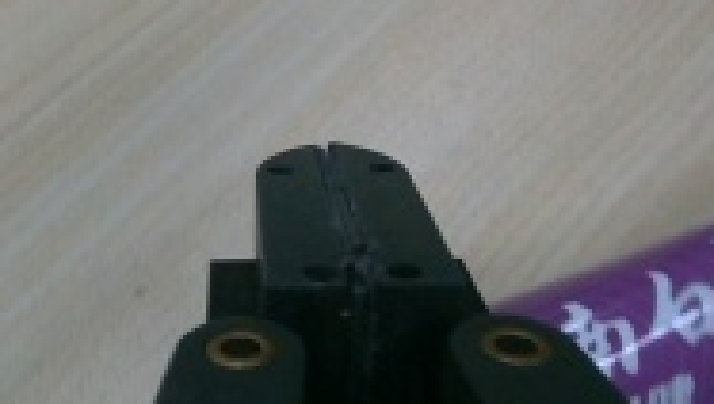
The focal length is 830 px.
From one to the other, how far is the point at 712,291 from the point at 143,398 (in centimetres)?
7.9

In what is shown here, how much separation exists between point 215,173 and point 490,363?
80 mm

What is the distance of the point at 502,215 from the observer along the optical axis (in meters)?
0.140

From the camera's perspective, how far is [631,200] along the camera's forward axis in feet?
0.468

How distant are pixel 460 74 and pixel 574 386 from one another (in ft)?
0.296

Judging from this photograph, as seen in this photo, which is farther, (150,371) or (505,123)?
(505,123)

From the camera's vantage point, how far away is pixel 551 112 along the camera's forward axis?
0.489 ft

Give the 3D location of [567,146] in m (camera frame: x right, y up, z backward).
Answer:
(0.035, 0.010, -0.146)

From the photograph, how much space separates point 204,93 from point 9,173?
0.037 metres

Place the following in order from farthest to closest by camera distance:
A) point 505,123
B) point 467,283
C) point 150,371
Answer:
point 505,123 → point 150,371 → point 467,283

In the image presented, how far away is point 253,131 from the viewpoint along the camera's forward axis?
0.476ft

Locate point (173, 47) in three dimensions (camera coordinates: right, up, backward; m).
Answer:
(-0.035, 0.029, -0.152)

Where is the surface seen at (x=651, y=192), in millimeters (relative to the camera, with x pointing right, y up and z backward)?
(48, 2, -143)

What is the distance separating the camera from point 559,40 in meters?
0.156

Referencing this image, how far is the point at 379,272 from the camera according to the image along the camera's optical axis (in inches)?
3.23

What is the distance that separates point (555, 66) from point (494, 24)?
1.4 centimetres

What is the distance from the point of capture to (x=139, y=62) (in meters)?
0.150

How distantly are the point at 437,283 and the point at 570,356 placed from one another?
0.014 metres

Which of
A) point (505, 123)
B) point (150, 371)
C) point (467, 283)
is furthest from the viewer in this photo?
point (505, 123)

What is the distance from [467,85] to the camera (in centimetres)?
15.1

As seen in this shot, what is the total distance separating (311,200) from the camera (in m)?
0.096

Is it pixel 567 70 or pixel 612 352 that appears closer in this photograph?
pixel 612 352

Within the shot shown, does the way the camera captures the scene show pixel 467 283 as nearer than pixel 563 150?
Yes
